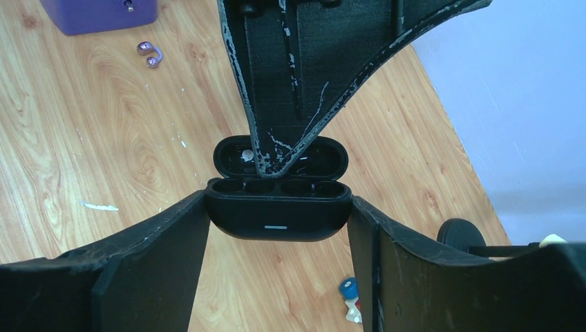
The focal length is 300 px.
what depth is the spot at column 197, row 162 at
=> Roughly 0.346m.
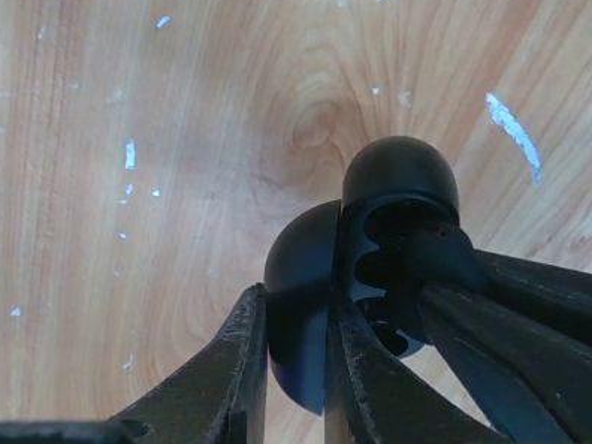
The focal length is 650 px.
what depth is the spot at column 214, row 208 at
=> Roughly 0.187m.
